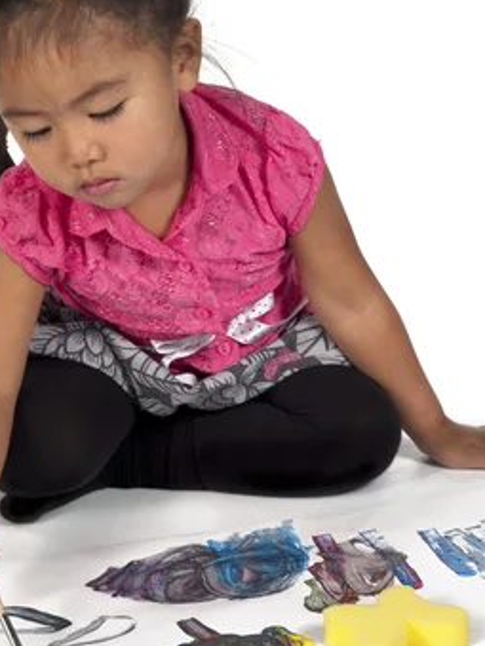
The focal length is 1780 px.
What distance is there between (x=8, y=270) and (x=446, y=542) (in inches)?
23.3

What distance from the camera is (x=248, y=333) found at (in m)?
2.23

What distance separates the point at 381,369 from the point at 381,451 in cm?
11

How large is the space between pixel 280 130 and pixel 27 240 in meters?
0.34

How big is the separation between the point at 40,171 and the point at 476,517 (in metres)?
0.65

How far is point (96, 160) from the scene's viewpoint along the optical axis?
6.06 ft

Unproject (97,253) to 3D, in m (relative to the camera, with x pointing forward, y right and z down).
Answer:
(2.10, -0.17, -0.08)

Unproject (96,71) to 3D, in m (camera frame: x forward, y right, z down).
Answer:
(1.81, -0.15, -0.25)

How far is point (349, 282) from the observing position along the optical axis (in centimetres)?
220

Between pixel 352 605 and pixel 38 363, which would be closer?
pixel 352 605

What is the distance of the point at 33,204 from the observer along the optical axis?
81.8 inches

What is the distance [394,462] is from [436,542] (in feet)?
0.98

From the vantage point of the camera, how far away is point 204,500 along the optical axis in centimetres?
222

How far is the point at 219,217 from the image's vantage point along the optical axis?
2124 mm

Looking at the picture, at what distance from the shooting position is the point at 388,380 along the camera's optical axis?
7.37ft

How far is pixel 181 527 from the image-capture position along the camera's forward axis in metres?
2.14

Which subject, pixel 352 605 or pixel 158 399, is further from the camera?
pixel 158 399

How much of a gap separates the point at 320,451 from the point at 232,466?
0.37ft

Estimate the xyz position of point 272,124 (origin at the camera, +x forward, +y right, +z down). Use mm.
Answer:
(2167, 37, -240)

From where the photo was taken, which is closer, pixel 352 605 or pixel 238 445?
pixel 352 605

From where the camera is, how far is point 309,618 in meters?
1.85
